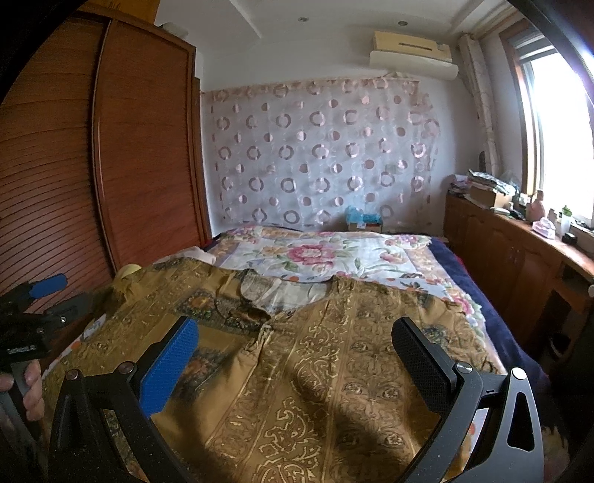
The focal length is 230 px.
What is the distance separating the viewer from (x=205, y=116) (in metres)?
1.951

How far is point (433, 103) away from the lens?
4.984 ft

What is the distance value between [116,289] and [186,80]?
1315mm

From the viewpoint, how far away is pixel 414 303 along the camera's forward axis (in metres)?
0.360

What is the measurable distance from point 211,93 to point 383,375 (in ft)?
8.520

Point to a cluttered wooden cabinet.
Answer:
[519, 252]

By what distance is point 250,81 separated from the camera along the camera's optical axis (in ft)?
5.764

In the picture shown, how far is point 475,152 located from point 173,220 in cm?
259.0

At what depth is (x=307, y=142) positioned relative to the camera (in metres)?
1.914

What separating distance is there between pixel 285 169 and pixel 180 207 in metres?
1.146

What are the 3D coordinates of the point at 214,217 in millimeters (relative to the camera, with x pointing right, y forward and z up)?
(-884, 2368, 387)

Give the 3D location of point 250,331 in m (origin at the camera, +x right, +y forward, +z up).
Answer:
(-0.069, 0.322, -0.115)

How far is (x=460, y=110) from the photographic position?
57.79 inches

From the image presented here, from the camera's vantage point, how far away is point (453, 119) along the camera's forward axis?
1.536 metres

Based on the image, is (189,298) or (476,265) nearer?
(189,298)

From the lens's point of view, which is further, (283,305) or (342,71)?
(342,71)

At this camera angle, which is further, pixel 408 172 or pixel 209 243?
pixel 408 172

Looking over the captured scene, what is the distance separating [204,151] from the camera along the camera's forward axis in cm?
210.7
